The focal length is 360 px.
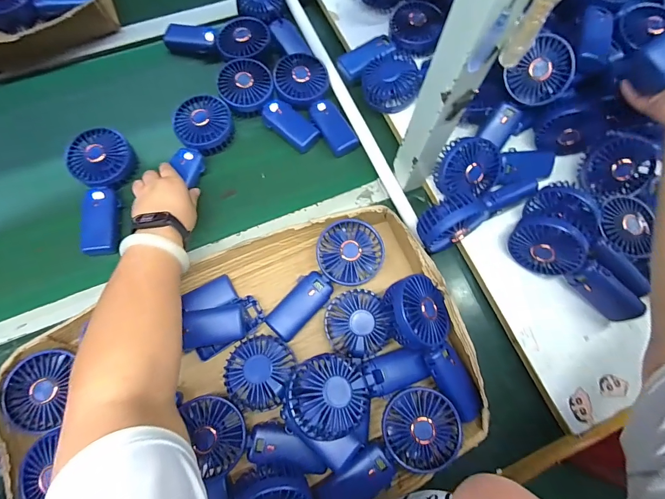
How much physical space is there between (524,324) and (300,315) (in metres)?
0.294

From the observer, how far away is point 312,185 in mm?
561

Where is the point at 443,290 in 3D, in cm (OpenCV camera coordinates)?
(14.0, 5.2, 45.3)

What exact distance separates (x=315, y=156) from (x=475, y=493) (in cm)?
52.1

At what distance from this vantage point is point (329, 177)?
565mm

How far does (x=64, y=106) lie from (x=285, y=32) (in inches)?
16.50

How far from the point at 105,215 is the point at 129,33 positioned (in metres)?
0.345

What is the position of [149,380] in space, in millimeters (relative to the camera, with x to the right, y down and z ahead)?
(-154, 110, 300)

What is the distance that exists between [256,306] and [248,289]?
0.025m

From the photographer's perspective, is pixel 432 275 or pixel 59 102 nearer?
pixel 432 275

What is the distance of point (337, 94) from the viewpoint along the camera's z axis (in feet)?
1.908

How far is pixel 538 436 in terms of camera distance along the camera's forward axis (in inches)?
17.99

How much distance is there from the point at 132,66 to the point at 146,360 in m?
0.575

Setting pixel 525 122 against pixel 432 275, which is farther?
pixel 525 122

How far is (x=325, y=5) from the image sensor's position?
0.632 metres

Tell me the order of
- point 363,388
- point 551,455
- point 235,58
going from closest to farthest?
point 363,388, point 551,455, point 235,58

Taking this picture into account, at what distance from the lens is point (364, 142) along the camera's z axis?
22.14 inches

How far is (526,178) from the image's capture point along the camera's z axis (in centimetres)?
50.7

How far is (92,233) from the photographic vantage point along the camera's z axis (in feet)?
1.598

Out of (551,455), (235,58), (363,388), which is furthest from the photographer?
(235,58)

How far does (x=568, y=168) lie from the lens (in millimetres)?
534

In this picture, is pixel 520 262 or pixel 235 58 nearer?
pixel 520 262

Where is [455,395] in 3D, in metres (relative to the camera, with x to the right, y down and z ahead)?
(0.147, 0.174, 0.427)
